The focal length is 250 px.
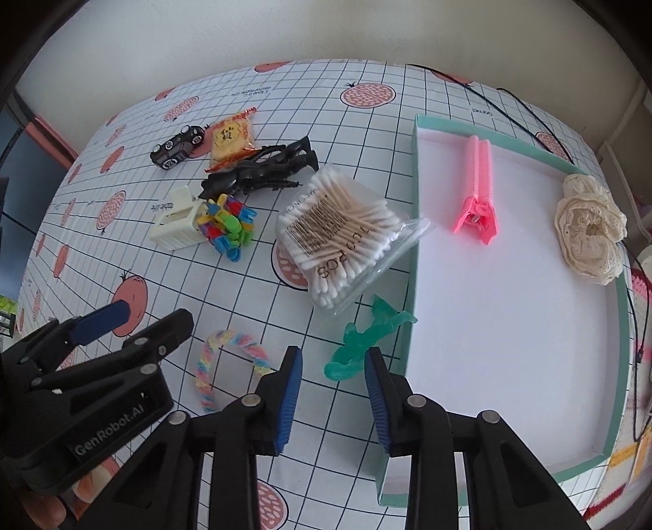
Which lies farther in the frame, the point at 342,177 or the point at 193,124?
the point at 193,124

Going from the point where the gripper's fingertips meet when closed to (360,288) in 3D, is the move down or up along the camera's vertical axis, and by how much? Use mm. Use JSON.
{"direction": "up", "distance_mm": 36}

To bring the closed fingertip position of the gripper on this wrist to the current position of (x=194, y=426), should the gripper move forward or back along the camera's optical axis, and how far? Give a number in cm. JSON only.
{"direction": "back", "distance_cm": 6.4}

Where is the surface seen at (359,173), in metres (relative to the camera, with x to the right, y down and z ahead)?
(0.025, -0.099, 0.200)

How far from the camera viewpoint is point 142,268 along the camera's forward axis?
20.3 centimetres

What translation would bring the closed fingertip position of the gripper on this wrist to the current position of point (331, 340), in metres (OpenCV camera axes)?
(-0.001, -0.002, 0.035)

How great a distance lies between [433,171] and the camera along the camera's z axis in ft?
0.616

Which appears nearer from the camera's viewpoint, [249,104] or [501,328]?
[501,328]

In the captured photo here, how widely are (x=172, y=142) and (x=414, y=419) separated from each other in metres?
0.335

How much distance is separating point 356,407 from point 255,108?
1.056ft

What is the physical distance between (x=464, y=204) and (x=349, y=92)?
0.213m

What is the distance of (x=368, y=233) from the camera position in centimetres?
14.3

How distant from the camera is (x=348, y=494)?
0.428 ft

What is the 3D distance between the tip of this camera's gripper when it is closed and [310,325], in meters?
0.043

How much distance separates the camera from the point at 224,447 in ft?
0.178

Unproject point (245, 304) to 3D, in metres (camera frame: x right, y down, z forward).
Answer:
(-0.063, 0.013, 0.178)

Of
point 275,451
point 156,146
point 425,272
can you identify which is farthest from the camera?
point 156,146

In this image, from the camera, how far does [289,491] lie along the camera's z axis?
13.5 cm

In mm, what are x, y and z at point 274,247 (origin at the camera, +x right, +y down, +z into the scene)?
(-44, -31, 188)

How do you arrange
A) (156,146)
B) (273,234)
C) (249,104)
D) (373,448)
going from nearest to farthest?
(373,448)
(273,234)
(156,146)
(249,104)

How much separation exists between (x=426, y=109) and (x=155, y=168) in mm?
352

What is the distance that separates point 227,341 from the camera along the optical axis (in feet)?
0.562

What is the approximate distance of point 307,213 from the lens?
15.7 cm

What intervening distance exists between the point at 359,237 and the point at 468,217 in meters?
0.092

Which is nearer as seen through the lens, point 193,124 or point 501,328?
point 501,328

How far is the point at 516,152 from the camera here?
17.2 centimetres

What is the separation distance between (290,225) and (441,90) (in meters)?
0.292
